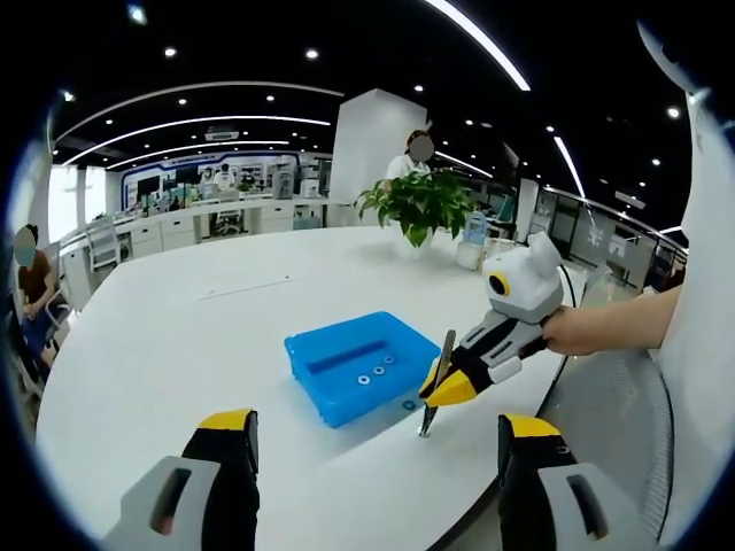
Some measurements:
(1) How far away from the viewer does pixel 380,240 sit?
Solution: It's roughly 3.4 ft from the lens.
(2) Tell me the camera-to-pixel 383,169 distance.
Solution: About 9.3 ft from the camera.
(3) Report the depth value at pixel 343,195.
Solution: Approximately 10.4 ft.
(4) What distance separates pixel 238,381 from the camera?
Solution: Pixel 238,381 sits about 0.9 ft away.
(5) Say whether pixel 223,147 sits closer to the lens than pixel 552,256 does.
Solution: no
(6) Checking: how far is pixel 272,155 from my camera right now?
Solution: It's 14.8 ft away.
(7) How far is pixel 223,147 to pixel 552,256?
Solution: roughly 20.3 ft
